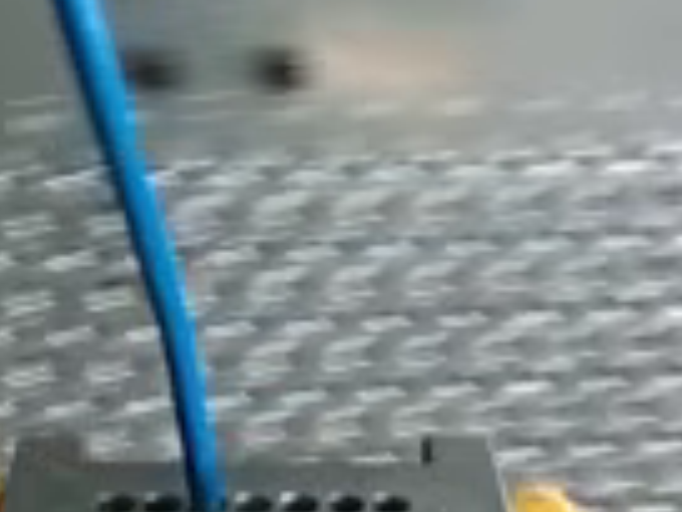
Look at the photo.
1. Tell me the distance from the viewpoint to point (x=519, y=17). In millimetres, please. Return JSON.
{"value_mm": 363}
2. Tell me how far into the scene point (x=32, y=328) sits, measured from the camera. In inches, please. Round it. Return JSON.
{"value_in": 14}
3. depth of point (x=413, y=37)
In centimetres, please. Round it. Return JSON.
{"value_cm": 36}
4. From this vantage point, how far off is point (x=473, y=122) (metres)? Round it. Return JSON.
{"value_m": 0.37}
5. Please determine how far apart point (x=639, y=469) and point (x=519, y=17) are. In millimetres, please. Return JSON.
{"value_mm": 134}
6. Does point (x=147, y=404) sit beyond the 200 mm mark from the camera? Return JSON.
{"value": true}
